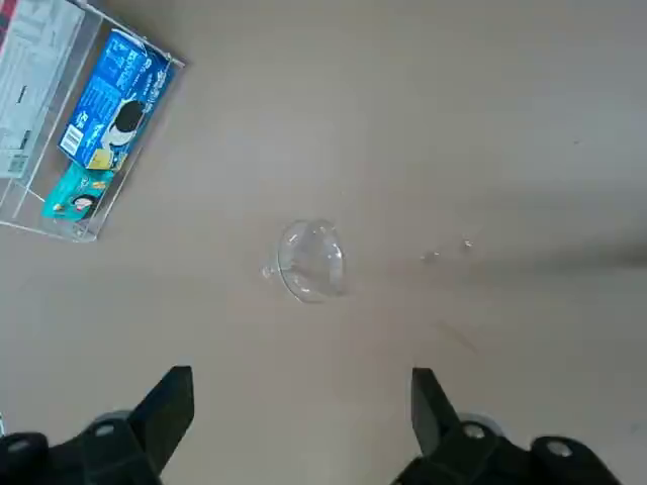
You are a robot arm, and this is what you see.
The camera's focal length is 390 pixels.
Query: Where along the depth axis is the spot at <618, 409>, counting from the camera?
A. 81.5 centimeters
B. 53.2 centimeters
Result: B
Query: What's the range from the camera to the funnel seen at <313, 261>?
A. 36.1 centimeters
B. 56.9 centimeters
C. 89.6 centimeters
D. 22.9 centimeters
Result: B
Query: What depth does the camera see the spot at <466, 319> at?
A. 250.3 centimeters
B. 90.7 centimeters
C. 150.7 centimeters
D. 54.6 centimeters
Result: D
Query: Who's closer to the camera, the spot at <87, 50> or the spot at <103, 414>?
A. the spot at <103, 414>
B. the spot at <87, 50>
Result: B
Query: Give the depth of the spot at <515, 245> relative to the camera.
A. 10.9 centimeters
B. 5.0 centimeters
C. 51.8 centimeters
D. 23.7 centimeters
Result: C
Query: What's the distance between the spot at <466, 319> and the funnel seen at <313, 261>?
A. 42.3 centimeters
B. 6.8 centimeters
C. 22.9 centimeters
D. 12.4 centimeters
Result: C
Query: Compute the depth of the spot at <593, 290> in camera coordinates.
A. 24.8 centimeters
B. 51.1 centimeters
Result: B
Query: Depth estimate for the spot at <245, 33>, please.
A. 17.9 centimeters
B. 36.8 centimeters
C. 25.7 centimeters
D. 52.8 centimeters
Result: D
